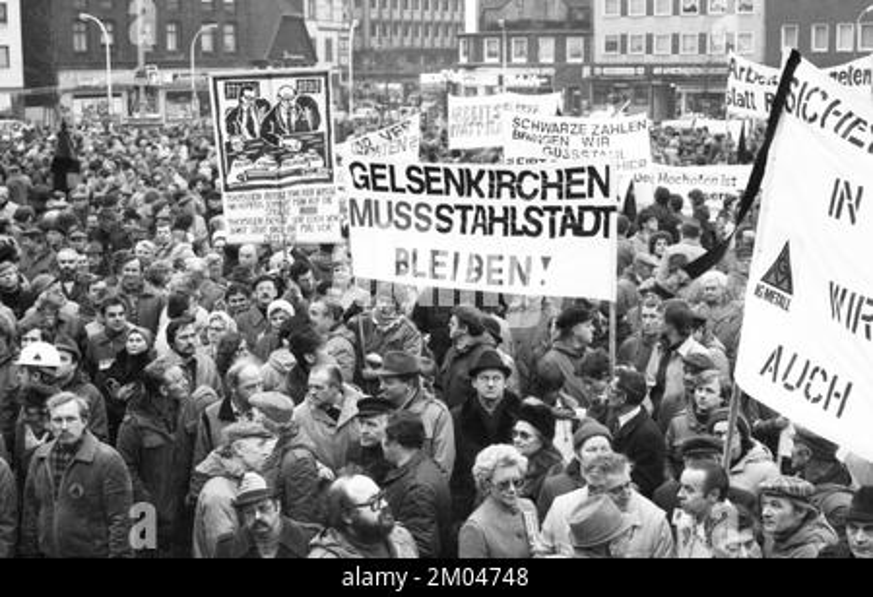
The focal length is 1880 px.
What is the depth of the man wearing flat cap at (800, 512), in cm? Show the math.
Opposite edges: (796, 476), (796, 558)
True size ≈ 30.7 cm
Size in pixels = 558 - 476 = 82 px
Distance = focal length * true size / size in pixels = 1880 * 30.7 / 82 = 703.9 cm
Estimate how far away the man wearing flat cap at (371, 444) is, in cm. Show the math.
Opposite edges: (381, 397), (365, 475)
True size ≈ 35.2 cm
Size in pixels = sqrt((381 - 365)^2 + (475 - 397)^2) = 80 px
Distance = focal length * true size / size in pixels = 1880 * 35.2 / 80 = 827.2 cm
